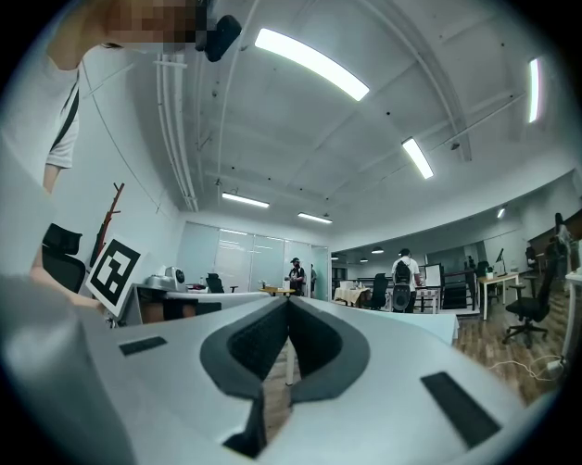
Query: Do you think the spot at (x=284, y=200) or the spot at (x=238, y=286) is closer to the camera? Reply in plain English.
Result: Of the spot at (x=284, y=200) and the spot at (x=238, y=286), the shallower in depth is the spot at (x=238, y=286).
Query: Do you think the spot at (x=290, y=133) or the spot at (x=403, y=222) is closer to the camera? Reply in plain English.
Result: Of the spot at (x=290, y=133) and the spot at (x=403, y=222), the shallower in depth is the spot at (x=290, y=133).
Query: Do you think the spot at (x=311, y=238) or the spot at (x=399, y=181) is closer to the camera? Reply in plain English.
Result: Of the spot at (x=311, y=238) and the spot at (x=399, y=181), the shallower in depth is the spot at (x=399, y=181).
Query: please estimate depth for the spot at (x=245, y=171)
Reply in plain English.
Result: Measured from the camera, the spot at (x=245, y=171) is 12ft away.
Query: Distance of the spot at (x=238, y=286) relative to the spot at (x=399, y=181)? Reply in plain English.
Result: A straight line from the spot at (x=399, y=181) to the spot at (x=238, y=286) would be 19ft long.
